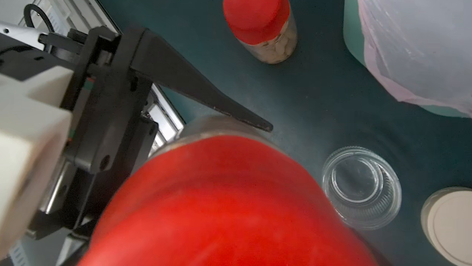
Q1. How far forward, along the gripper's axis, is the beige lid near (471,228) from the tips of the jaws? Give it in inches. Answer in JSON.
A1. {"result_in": 5.1}

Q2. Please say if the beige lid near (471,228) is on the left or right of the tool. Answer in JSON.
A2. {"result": "right"}

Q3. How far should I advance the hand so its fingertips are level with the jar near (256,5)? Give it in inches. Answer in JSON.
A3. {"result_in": 8.6}

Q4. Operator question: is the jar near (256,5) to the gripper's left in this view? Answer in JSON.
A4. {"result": false}

